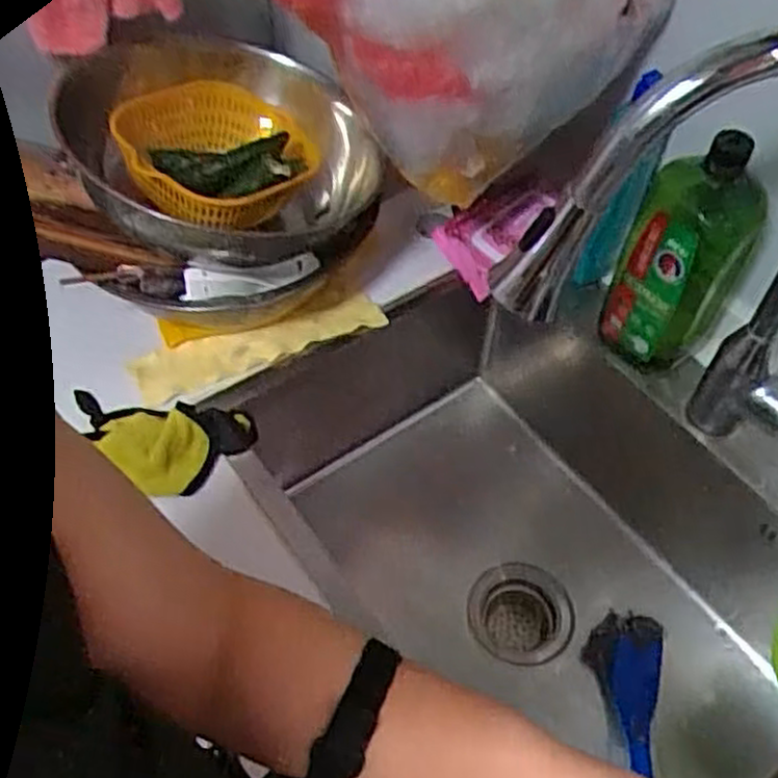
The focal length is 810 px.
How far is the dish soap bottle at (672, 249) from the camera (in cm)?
73.7
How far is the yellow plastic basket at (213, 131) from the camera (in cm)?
79.1
